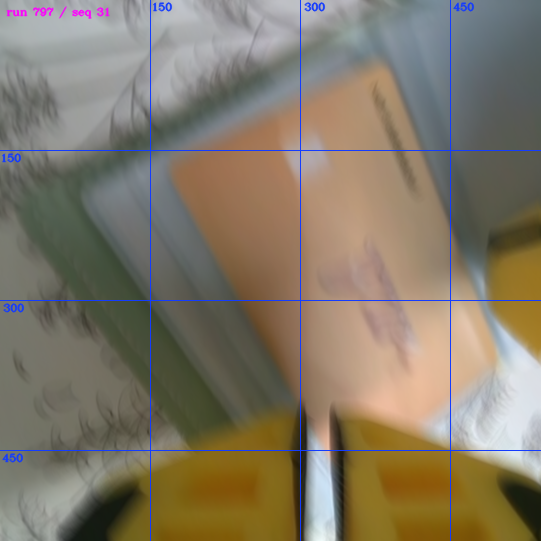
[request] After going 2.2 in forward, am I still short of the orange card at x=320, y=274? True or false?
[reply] false
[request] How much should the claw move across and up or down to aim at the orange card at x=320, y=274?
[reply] left by 0.0 in, then up by 1.0 in
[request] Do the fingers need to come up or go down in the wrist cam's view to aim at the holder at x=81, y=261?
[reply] up
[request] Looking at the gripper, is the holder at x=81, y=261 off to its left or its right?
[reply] left
